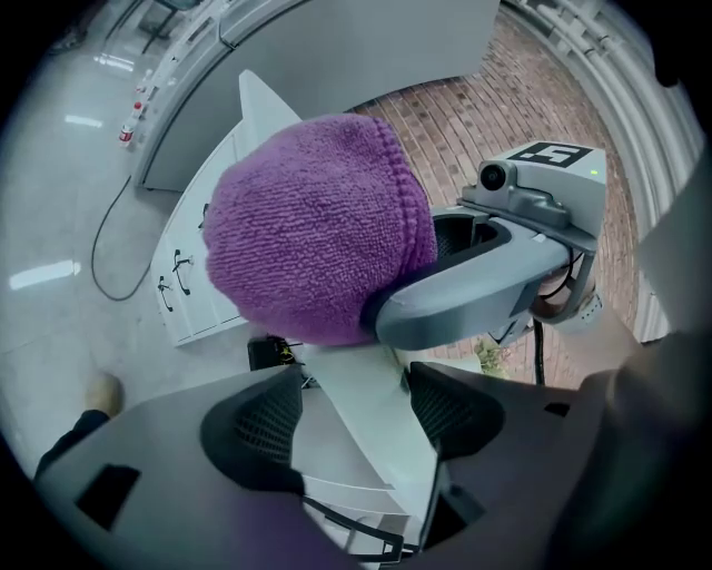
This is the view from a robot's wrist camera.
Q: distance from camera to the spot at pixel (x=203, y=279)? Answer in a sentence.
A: Relative to the camera, the spot at pixel (x=203, y=279) sits at a depth of 0.265 m.
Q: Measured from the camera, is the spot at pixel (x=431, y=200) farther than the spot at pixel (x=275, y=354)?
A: No
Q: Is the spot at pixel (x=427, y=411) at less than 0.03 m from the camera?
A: No
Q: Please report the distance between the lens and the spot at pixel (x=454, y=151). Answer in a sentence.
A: In this image, the depth of the spot at pixel (x=454, y=151) is roughly 0.534 m.
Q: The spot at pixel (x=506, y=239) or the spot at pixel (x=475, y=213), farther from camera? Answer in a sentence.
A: Of the pair the spot at pixel (x=506, y=239) and the spot at pixel (x=475, y=213), the one farther out is the spot at pixel (x=475, y=213).
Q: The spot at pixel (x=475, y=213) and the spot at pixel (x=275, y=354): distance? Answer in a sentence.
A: The spot at pixel (x=475, y=213) and the spot at pixel (x=275, y=354) sit about 0.988 m from each other.
